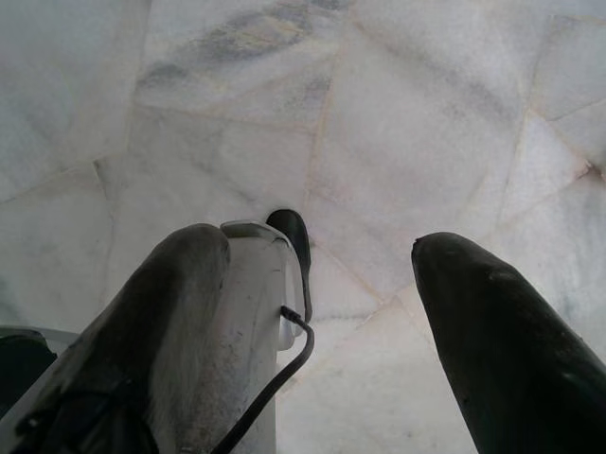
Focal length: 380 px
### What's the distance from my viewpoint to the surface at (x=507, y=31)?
Roughly 0.593 metres.

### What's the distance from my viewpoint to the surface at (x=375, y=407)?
Roughly 0.656 metres.

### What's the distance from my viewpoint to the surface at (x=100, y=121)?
Roughly 0.654 metres.

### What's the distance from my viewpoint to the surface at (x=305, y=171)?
Roughly 0.629 metres.

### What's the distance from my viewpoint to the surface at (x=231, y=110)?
Roughly 0.632 metres.

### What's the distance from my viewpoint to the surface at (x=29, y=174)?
Roughly 0.673 metres.

